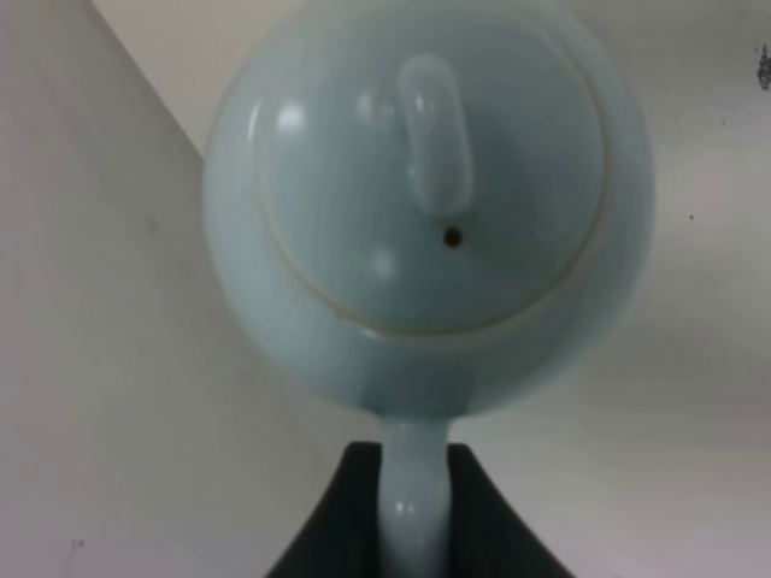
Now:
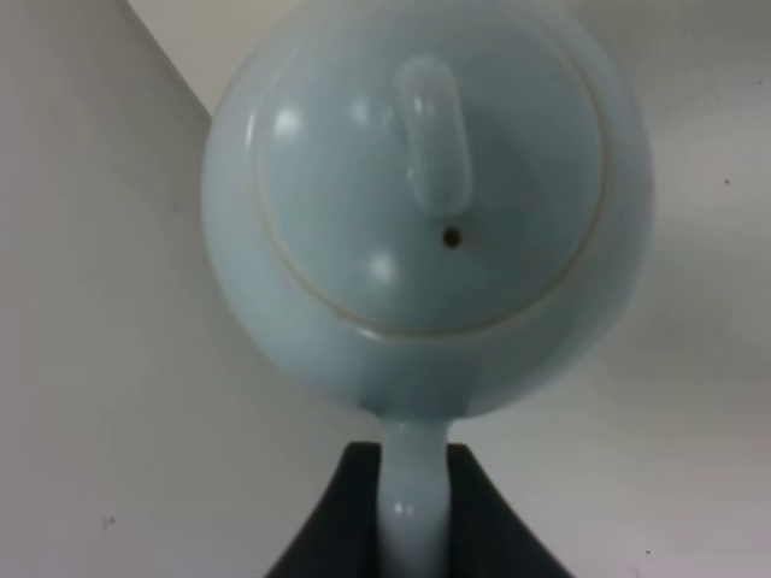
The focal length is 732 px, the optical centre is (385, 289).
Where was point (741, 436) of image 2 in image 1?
[707, 465]
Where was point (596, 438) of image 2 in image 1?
[567, 465]
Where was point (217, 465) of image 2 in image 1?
[189, 488]
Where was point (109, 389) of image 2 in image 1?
[81, 410]
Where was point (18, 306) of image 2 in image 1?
out of view
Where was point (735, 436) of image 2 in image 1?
[701, 465]
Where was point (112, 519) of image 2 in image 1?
[81, 542]
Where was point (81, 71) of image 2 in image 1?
[62, 91]
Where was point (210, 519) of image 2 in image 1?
[181, 543]
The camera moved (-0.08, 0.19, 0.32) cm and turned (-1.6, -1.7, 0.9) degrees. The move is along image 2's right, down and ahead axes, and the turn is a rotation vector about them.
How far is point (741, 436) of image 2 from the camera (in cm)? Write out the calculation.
In image 1: (707, 465)
Lens distortion: small
Without the rotation = (707, 465) rotated by (1.6, 1.7, -0.9) degrees = (734, 440)
Disparity in x = 734 - 741 = -7 px, too small to triangulate
Estimated depth ~ 22.3 cm
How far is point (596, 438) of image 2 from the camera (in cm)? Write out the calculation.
In image 1: (567, 465)
Lens distortion: small
Without the rotation = (567, 465) rotated by (1.6, 1.7, -0.9) degrees = (592, 442)
Disparity in x = 592 - 596 = -4 px, too small to triangulate
Estimated depth ~ 26.2 cm
